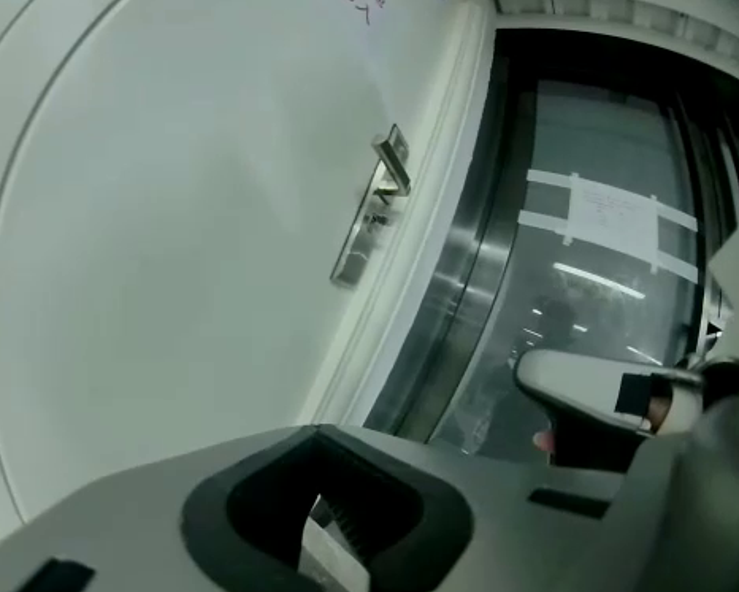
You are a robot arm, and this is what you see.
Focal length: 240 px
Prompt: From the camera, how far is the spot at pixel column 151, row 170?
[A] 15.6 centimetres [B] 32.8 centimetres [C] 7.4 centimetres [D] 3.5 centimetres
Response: [A] 15.6 centimetres

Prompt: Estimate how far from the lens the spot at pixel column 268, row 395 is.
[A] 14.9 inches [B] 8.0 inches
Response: [A] 14.9 inches

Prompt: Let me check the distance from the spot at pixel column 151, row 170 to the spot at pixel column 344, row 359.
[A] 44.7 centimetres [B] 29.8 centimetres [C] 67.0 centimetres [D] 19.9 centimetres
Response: [A] 44.7 centimetres

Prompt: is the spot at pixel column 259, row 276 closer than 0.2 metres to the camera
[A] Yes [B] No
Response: [B] No

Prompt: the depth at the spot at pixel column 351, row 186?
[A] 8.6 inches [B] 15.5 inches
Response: [B] 15.5 inches

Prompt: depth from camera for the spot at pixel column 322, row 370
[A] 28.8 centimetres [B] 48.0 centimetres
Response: [B] 48.0 centimetres

